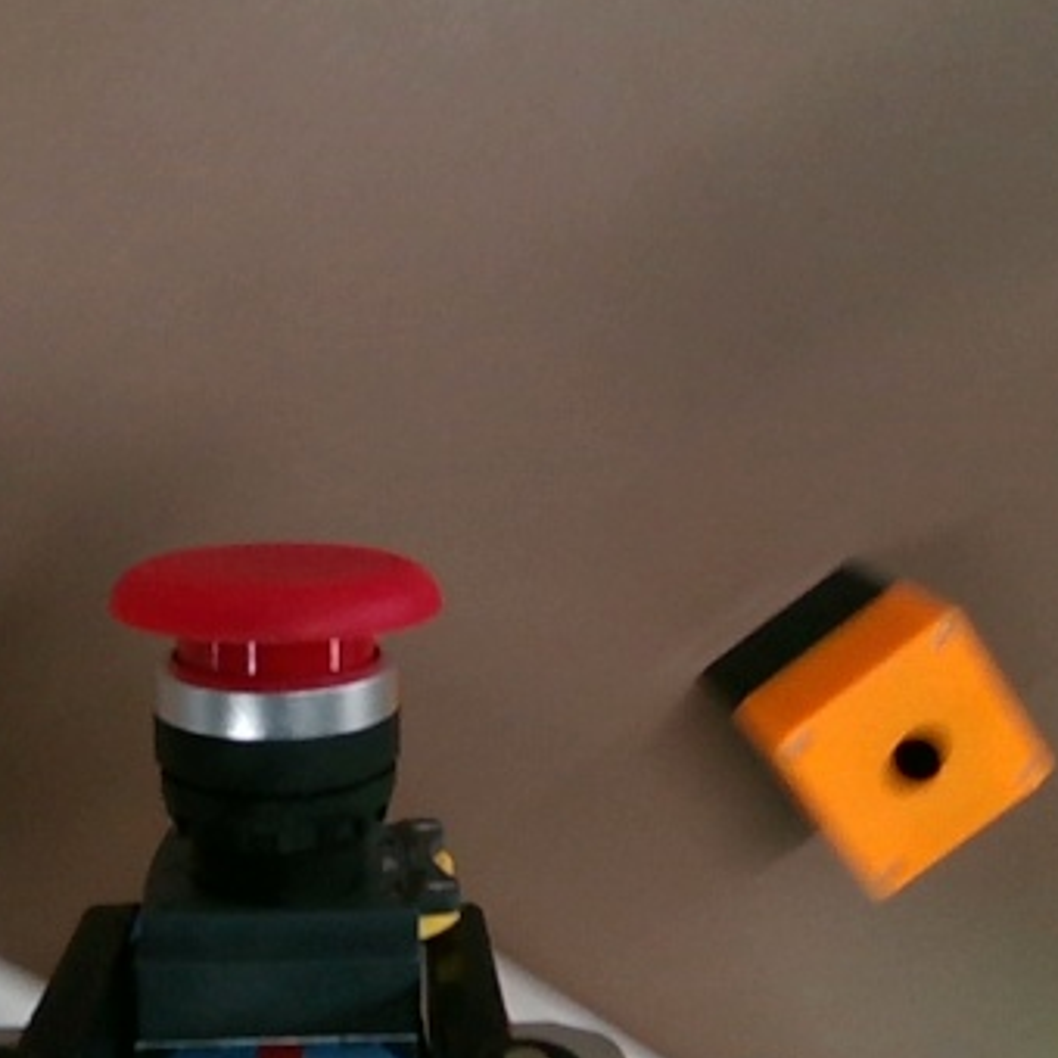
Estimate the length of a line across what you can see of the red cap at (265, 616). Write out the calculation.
Physical span ≈ 3.7 cm
Edge pixels: (116, 616), (430, 616)
Span in pixels = 430 - 116 = 314 px
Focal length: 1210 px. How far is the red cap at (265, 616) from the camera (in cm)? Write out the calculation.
Distance from the camera = focal length * physical span / span in pixels = 1210 * 3.7 / 314 = 14.3 cm
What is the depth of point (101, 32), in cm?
36.6
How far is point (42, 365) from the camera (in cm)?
38.9
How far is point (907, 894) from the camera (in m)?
0.49
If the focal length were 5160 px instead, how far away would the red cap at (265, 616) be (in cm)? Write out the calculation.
Distance from the camera = focal length * physical span / span in pixels = 5160 * 3.7 / 314 = 60.8 cm
